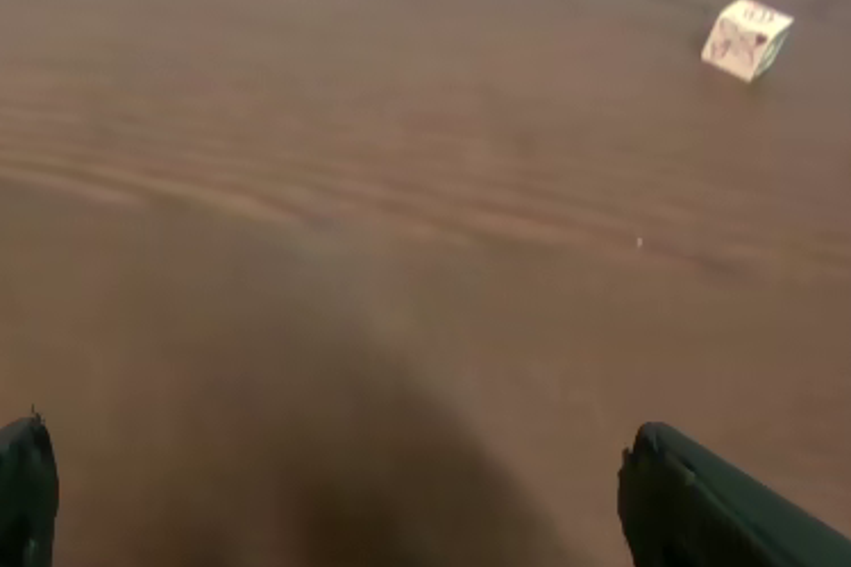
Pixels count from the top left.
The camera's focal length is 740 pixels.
The real-world width of the squared-up cube at x=752, y=28 is close to 0.034 m.
